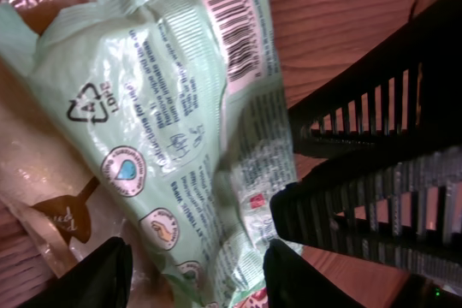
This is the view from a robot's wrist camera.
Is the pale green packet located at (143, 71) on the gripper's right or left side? left
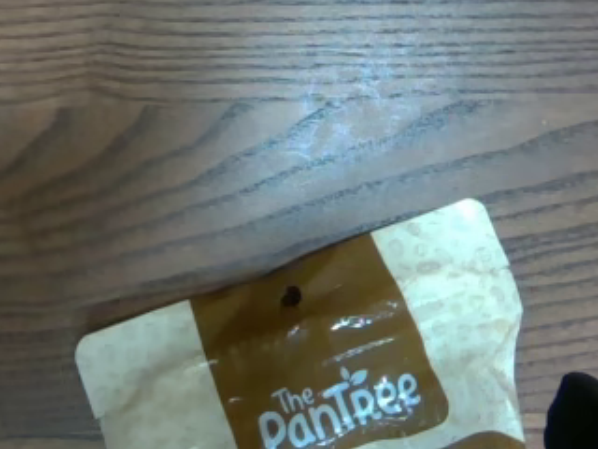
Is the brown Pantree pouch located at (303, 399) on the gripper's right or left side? right
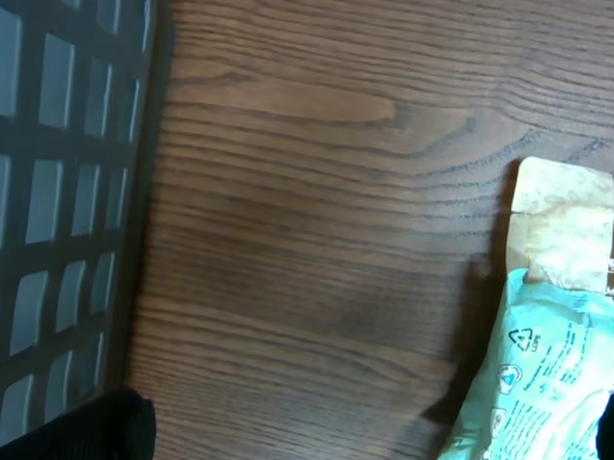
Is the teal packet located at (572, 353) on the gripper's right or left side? right
